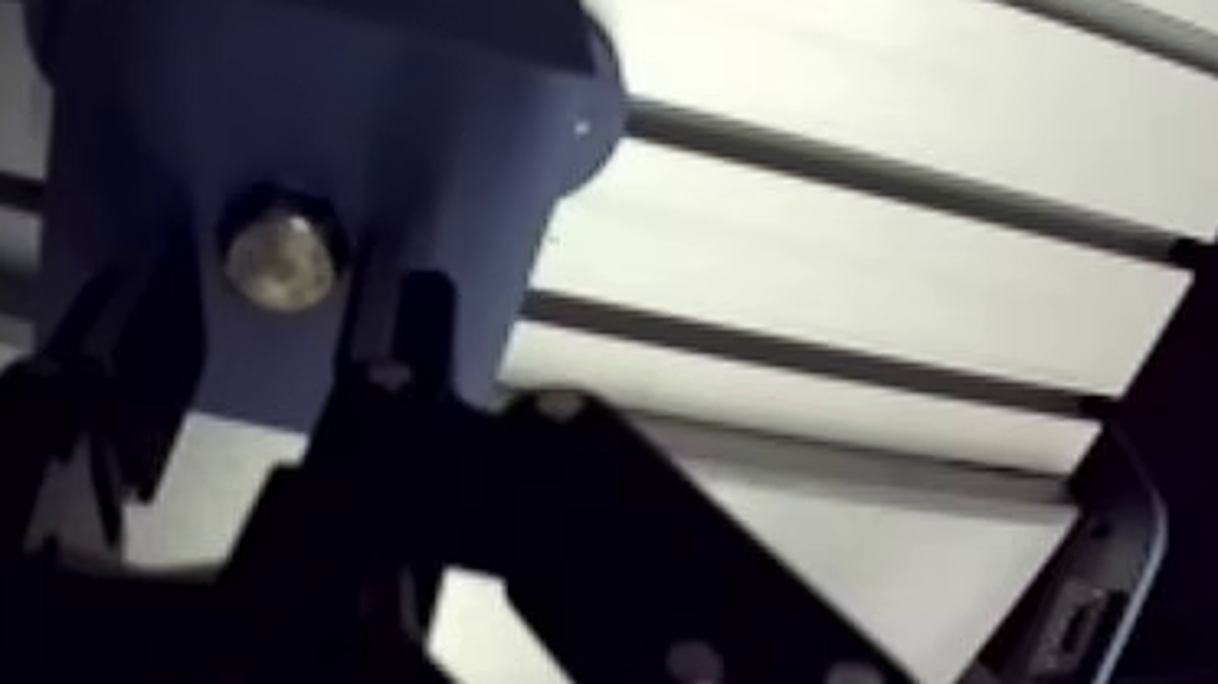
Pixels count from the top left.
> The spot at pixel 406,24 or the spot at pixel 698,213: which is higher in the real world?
The spot at pixel 406,24.
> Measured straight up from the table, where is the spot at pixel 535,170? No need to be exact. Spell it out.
Seven centimetres.
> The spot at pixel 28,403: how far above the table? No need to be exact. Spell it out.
Thirteen centimetres.
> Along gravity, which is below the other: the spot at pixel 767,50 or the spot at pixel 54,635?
The spot at pixel 767,50.
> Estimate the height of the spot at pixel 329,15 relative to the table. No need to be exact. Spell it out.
Seven centimetres.
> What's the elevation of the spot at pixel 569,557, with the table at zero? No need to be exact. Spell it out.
Fourteen centimetres.
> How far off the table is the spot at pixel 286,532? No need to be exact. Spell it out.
Fifteen centimetres.
